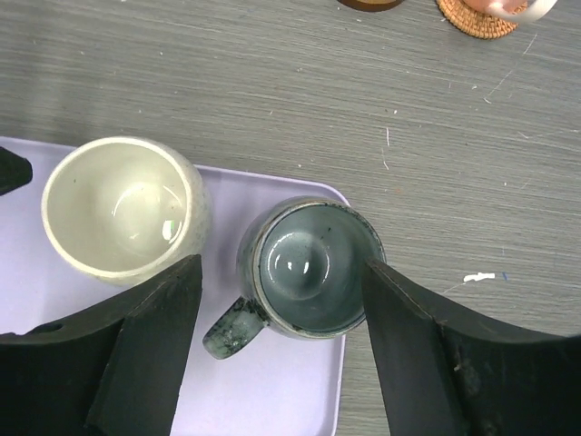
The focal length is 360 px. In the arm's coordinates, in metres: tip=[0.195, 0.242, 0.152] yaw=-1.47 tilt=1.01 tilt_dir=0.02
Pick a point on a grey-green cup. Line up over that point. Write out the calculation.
Grey-green cup: pixel (303, 253)
Where the gripper would land: (261, 267)
Error right in the picture ≈ 0.034 m
Error up in the picture ≈ 0.011 m
Picture right, in the arm's axes = (cos(yaw), sin(yaw)) = (cos(-1.47), sin(-1.47)) = (0.101, -0.995)
Picture up, in the arm's axes = (-sin(yaw), cos(yaw)) = (0.995, 0.101)
Move = error right × picture right + error up × picture up = 0.034 × (0.101, -0.995) + 0.011 × (0.995, 0.101) = (0.014, -0.033) m
Target = tip + move = (0.195, 0.242) + (0.014, -0.033) = (0.209, 0.209) m
Distance to move = √(0.014² + (-0.033)²) = 0.036 m
Already lined up (within 0.02 m)? 0.036 ≥ 0.02, so no
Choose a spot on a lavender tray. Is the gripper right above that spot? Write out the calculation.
Lavender tray: pixel (277, 388)
Where the gripper would land: (261, 267)
Error right in the picture ≈ 0.014 m
Error up in the picture ≈ -0.095 m
Picture right, in the arm's axes = (cos(yaw), sin(yaw)) = (cos(-1.47), sin(-1.47)) = (0.101, -0.995)
Picture up, in the arm's axes = (-sin(yaw), cos(yaw)) = (0.995, 0.101)
Move = error right × picture right + error up × picture up = 0.014 × (0.101, -0.995) + (-0.095) × (0.995, 0.101) = (-0.093, -0.024) m
Target = tip + move = (0.195, 0.242) + (-0.093, -0.024) = (0.102, 0.218) m
Distance to move = √((-0.093)² + (-0.024)²) = 0.096 m
Lined up (within 0.02 m)? 0.096 ≥ 0.02, so no
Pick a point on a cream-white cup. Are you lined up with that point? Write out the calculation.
Cream-white cup: pixel (125, 206)
Where the gripper would land: (261, 267)
Error right in the picture ≈ -0.105 m
Error up in the picture ≈ 0.047 m
Picture right, in the arm's axes = (cos(yaw), sin(yaw)) = (cos(-1.47), sin(-1.47)) = (0.101, -0.995)
Picture up, in the arm's axes = (-sin(yaw), cos(yaw)) = (0.995, 0.101)
Move = error right × picture right + error up × picture up = -0.105 × (0.101, -0.995) + 0.047 × (0.995, 0.101) = (0.036, 0.109) m
Target = tip + move = (0.195, 0.242) + (0.036, 0.109) = (0.231, 0.351) m
Distance to move = √(0.036² + 0.109²) = 0.115 m
Lined up (within 0.02 m)? 0.115 ≥ 0.02, so no
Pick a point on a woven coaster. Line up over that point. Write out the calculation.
Woven coaster: pixel (478, 24)
Where the gripper would land: (261, 267)
Error right in the picture ≈ 0.205 m
Error up in the picture ≈ 0.228 m
Picture right, in the arm's axes = (cos(yaw), sin(yaw)) = (cos(-1.47), sin(-1.47)) = (0.101, -0.995)
Picture up, in the arm's axes = (-sin(yaw), cos(yaw)) = (0.995, 0.101)
Move = error right × picture right + error up × picture up = 0.205 × (0.101, -0.995) + 0.228 × (0.995, 0.101) = (0.248, -0.181) m
Target = tip + move = (0.195, 0.242) + (0.248, -0.181) = (0.443, 0.061) m
Distance to move = √(0.248² + (-0.181)²) = 0.307 m
Already lined up (within 0.02 m)? 0.307 ≥ 0.02, so no
